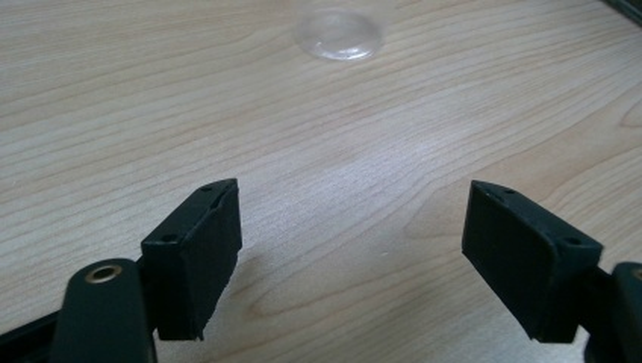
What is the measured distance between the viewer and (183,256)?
0.06m

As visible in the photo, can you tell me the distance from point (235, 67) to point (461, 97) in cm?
11.1

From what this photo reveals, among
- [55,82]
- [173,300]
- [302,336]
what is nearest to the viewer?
[173,300]

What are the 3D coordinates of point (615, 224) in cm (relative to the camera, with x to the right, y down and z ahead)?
(11.6, 1.7, 12.9)

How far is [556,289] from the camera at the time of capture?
6.5 centimetres

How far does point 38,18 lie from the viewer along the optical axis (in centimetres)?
16.7

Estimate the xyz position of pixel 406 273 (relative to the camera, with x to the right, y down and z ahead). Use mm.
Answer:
(29, 31, 113)

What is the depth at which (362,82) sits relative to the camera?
0.526ft

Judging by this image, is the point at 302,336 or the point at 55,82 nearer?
the point at 302,336

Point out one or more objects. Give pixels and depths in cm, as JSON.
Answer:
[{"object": "cup", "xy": [338, 31], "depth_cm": 17.9}]

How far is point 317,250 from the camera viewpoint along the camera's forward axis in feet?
0.38

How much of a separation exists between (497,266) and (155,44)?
17.7 centimetres

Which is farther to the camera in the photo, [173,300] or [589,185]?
[589,185]

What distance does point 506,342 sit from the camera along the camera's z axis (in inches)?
4.10

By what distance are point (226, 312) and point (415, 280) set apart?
63 millimetres

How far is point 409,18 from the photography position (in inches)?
7.52

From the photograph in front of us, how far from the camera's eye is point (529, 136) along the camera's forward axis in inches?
5.90

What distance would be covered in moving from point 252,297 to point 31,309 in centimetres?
6.6
